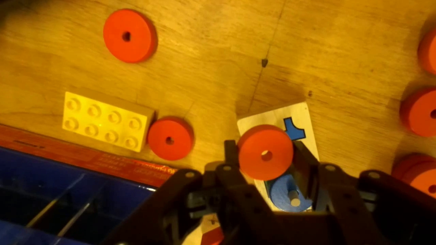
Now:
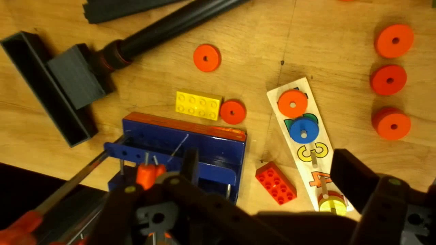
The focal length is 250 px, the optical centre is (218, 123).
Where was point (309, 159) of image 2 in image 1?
hidden
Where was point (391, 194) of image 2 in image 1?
on the gripper
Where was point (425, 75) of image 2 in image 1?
out of view
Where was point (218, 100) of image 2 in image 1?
[144, 117]
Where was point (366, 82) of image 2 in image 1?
[393, 111]
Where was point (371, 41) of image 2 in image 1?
[413, 45]
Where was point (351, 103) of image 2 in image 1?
[364, 142]
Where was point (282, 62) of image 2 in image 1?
[264, 61]
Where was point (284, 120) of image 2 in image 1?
hidden
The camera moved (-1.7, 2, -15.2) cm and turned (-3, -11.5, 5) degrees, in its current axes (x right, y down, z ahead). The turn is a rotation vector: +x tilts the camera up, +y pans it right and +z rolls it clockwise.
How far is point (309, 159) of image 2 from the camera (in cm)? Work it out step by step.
Match in image 1: hidden, so can't triangulate
Depth: about 35.8 cm
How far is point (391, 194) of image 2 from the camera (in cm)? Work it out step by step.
Match in image 1: it moves with the camera, so can't triangulate
Depth: about 10.3 cm
